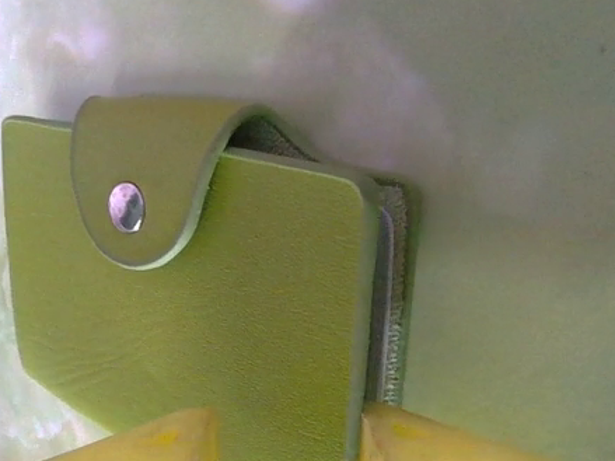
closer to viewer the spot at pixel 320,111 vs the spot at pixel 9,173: The spot at pixel 320,111.
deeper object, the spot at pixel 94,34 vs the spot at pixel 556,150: The spot at pixel 94,34.
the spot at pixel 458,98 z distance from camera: 83 mm.
